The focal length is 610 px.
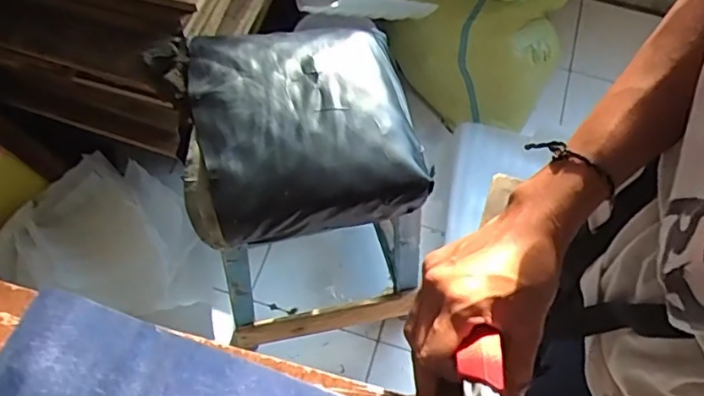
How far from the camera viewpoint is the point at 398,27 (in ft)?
4.388

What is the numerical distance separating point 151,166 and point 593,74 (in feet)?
3.966

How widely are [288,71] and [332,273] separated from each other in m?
0.551

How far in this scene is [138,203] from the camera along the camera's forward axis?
4.101 feet

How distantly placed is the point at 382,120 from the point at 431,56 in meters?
0.589

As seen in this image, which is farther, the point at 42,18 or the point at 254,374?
the point at 42,18

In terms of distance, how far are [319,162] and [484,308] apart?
0.496m

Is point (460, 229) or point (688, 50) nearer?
point (688, 50)

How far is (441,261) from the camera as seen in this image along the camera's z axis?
400 millimetres

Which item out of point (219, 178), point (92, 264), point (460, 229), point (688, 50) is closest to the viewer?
point (688, 50)

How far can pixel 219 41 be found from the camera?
91.4 cm

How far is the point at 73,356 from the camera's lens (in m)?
0.403

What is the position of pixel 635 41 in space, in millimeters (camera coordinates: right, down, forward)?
(810, -445, 1736)

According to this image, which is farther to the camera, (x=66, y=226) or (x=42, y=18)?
(x=66, y=226)

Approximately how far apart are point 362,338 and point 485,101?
616 mm

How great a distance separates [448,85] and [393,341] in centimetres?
63.4

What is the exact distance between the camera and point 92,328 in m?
0.412

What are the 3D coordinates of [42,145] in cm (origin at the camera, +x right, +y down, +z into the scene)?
(-66.2, -11.3, 130.2)

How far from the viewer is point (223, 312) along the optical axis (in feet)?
4.225

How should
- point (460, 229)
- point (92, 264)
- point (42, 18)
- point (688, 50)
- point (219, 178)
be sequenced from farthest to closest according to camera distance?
point (460, 229) → point (92, 264) → point (42, 18) → point (219, 178) → point (688, 50)

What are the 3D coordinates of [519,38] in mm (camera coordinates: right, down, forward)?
(385, -365, 1394)

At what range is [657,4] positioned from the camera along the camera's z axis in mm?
1751

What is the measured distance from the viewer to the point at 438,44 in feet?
4.553
